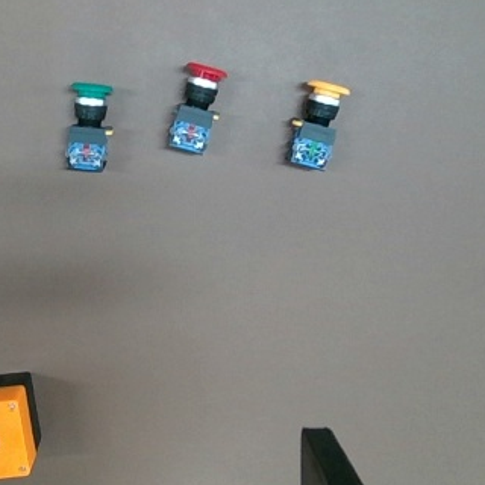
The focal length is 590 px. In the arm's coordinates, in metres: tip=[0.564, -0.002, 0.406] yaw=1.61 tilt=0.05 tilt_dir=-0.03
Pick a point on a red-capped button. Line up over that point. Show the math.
Red-capped button: pixel (202, 71)
Spot straight below the gripper: (153, 216)
Offset right in the image ≈ 0.046 m
Offset up in the image ≈ 0.132 m
Image right, in the arm's axes = (cos(yaw), sin(yaw)) = (cos(1.61), sin(1.61)) = (-0.039, 0.999)
Image up, in the arm's axes = (-sin(yaw), cos(yaw)) = (-0.999, -0.039)
Move = offset right × image right + offset up × image up = 0.046 × (-0.039, 0.999) + 0.132 × (-0.999, -0.039) = (-0.134, 0.041) m
New position = tip + move = (0.564, -0.002) + (-0.134, 0.041) = (0.430, 0.039) m
Length of the move = √((-0.134)² + 0.041²) = 0.140 m
Lined up before moving (within 0.02 m)? 0.140 ≥ 0.02, so no
